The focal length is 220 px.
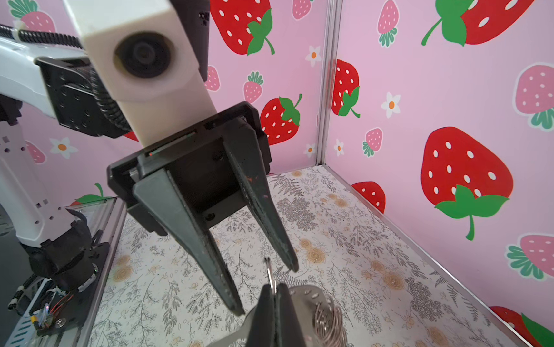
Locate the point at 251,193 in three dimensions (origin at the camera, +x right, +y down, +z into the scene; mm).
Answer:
(-14, 10, 121)

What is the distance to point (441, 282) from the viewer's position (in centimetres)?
47.0

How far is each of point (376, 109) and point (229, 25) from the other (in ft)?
1.597

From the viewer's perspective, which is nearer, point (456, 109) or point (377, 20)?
point (456, 109)

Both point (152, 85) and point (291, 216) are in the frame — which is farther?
point (291, 216)

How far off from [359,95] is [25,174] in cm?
78.4

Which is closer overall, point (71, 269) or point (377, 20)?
point (71, 269)

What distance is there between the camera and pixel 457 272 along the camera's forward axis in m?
0.492

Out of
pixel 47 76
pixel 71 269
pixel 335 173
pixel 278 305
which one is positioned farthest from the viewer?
pixel 335 173

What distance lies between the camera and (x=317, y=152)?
935 millimetres

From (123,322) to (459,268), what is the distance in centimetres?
71.0

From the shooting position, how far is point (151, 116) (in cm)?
12.8

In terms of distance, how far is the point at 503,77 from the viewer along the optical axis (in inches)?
14.59

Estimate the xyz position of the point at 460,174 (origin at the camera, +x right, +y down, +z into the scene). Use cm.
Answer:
(38.6, 0.3, 45.6)

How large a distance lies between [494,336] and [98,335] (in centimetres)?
71.3

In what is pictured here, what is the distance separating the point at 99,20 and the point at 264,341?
11.2 centimetres

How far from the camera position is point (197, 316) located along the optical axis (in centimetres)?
41.9

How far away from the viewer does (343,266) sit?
0.507 m

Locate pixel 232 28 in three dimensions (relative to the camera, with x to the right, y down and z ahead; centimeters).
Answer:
(-13.0, -39.8, 63.9)

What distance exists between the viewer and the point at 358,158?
744 millimetres

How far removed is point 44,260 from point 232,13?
68.7cm

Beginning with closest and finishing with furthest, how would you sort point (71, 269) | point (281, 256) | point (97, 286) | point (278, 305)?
point (278, 305) < point (281, 256) < point (71, 269) < point (97, 286)

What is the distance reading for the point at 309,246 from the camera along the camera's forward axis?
555 mm
